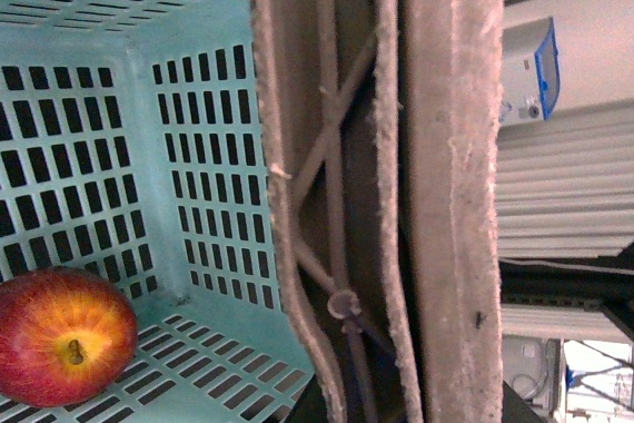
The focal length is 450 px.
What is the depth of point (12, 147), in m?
0.26
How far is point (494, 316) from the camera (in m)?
0.07
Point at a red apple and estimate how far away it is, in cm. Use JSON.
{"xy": [61, 337], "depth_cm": 23.5}
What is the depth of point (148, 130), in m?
0.31
